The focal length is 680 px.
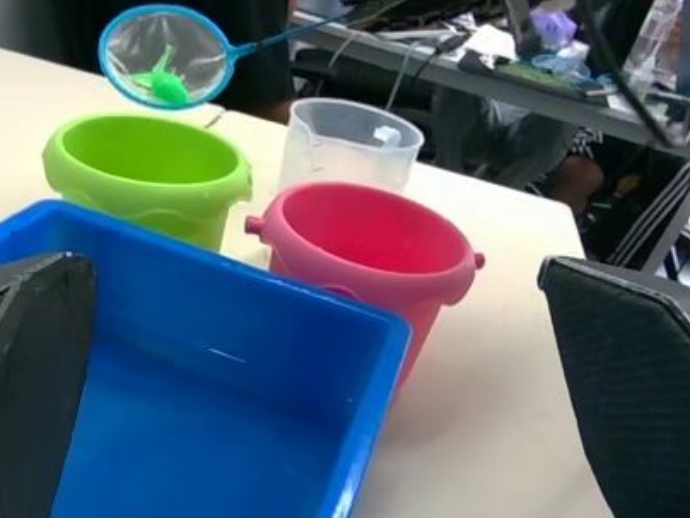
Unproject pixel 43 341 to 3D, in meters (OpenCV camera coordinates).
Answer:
(-0.033, 0.009, 0.071)

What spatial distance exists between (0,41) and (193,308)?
2.486ft

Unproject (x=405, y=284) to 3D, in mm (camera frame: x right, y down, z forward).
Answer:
(27, 12, 309)

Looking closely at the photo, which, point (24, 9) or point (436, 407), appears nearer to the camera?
point (436, 407)

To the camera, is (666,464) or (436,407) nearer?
(666,464)

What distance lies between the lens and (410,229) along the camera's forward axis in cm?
38.6

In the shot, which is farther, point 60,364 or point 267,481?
point 267,481

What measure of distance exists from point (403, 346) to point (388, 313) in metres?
0.023

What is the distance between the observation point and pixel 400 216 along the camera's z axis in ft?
1.273

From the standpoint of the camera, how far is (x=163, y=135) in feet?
1.327

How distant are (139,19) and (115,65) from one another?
3.2cm

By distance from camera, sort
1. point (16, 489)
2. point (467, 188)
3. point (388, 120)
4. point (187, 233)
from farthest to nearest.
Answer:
point (467, 188) → point (388, 120) → point (187, 233) → point (16, 489)

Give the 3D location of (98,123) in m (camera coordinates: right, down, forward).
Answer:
(-0.146, -0.079, 0.389)

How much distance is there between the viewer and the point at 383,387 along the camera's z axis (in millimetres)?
252

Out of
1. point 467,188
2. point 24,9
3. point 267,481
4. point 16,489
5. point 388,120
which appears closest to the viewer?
point 16,489

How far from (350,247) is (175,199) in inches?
4.37

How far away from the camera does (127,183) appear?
0.328 metres

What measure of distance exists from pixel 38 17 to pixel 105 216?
77.1cm

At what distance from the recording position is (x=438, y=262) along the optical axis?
0.372m

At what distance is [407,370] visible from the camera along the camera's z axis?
35.6 cm

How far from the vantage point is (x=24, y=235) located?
0.294 m

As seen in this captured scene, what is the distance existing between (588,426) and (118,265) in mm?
267

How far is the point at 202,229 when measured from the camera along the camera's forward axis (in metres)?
0.349
